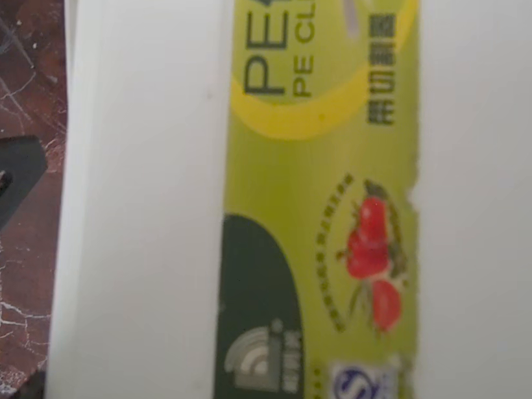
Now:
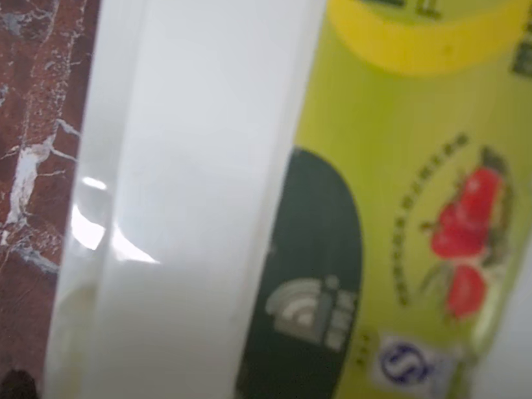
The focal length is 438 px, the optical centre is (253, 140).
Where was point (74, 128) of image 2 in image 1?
[11, 305]
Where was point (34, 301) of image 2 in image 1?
out of view
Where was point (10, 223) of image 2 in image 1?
out of view
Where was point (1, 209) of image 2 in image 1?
out of view
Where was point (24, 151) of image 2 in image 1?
out of view
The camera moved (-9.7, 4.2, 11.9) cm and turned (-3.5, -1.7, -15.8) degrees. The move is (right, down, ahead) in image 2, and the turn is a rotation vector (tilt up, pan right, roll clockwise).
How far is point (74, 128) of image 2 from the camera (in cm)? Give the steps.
In image 1: (11, 305)
Lens distortion: small, but non-square pixels can throw off triangulation
Depth by eye ≈ 17.6 cm
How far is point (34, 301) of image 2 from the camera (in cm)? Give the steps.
In image 1: out of view, so can't triangulate
Depth by eye ≈ 19.4 cm
